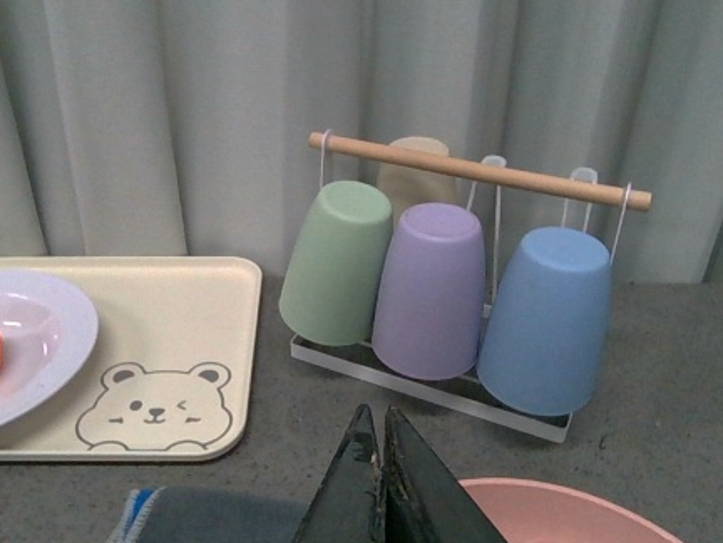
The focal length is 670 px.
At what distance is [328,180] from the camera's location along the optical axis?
0.590 metres

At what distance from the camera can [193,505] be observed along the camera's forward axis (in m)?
0.388

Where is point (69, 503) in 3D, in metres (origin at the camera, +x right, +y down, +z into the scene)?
(-0.187, 0.149, 0.410)

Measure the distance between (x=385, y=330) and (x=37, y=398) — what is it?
253 mm

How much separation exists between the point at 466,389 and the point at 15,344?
1.219 feet

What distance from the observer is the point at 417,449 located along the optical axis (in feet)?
0.292

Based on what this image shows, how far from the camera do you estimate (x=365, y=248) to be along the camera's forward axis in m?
0.443

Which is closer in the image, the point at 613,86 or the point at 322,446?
the point at 322,446

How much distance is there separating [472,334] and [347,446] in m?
0.359

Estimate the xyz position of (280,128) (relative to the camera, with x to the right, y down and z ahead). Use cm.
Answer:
(-7.4, -12.9, 59.9)

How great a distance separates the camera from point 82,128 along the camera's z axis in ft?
1.909

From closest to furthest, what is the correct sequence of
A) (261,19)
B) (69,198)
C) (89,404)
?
(89,404) < (261,19) < (69,198)

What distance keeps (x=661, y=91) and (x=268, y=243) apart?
38.5cm

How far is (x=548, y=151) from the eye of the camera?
64.1 centimetres

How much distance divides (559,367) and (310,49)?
0.331 metres

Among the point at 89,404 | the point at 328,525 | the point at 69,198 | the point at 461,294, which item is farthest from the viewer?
the point at 69,198

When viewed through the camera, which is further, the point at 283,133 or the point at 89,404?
the point at 283,133

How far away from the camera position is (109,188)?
2.023ft

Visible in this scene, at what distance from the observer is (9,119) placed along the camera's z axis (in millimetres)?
586

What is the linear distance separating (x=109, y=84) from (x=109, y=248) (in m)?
0.173

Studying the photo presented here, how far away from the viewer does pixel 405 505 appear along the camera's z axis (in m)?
0.079

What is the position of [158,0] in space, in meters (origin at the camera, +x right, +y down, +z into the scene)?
(-0.169, -0.225, 0.540)

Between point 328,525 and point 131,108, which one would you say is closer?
point 328,525
